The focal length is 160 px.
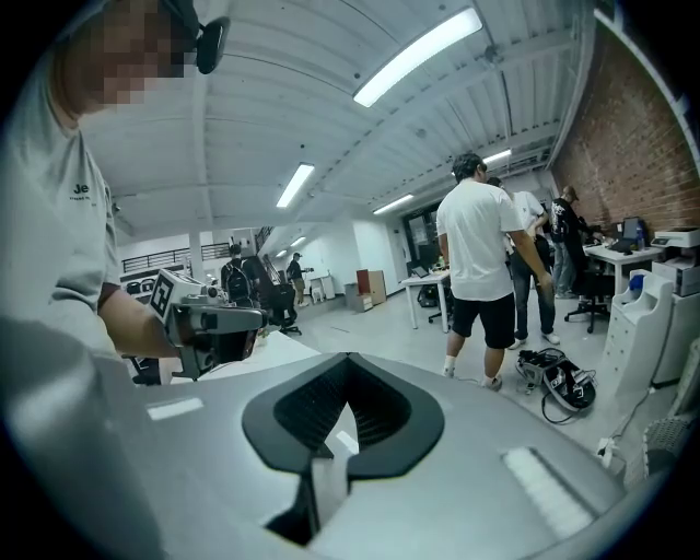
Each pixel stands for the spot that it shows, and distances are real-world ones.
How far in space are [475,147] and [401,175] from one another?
164.3 centimetres

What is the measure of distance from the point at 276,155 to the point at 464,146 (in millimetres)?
3274

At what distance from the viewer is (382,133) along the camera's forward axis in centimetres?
177.3

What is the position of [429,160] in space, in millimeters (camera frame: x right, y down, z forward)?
(1575, -2272, 2751)

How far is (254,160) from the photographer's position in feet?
6.205

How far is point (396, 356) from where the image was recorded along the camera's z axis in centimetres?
175.7

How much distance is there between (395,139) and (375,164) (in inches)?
26.87

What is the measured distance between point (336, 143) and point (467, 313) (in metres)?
2.575

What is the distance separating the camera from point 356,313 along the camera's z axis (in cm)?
390.8

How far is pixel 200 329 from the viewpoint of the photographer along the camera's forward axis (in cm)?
14.5

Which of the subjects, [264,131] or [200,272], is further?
[200,272]

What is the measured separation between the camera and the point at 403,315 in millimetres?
3045

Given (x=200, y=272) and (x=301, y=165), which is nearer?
(x=301, y=165)

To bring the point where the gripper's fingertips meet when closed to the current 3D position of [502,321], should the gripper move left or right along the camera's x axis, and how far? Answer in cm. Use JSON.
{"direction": "right", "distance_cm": 89.3}

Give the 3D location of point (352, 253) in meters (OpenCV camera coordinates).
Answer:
(0.064, -0.564, 4.464)

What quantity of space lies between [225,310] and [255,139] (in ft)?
7.898

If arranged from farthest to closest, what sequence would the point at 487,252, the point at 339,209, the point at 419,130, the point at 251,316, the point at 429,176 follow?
the point at 339,209
the point at 429,176
the point at 419,130
the point at 487,252
the point at 251,316

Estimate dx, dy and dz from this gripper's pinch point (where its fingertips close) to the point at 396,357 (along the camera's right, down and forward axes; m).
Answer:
(0.531, 0.894, 1.627)

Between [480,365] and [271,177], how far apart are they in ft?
12.355

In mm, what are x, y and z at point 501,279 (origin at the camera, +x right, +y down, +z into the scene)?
(842, 31, 737)

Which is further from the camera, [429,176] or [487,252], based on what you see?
[429,176]

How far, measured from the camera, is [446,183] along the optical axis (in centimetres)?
355.2

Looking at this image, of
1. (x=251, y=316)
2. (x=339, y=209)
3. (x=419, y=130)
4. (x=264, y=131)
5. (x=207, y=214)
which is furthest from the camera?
(x=339, y=209)

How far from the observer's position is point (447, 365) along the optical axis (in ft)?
3.422

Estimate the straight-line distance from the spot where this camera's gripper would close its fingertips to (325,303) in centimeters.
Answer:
464.4

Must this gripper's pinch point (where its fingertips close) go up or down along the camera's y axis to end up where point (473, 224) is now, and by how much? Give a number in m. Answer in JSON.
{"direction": "up", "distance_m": 0.327}

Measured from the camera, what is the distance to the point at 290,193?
2.404 metres
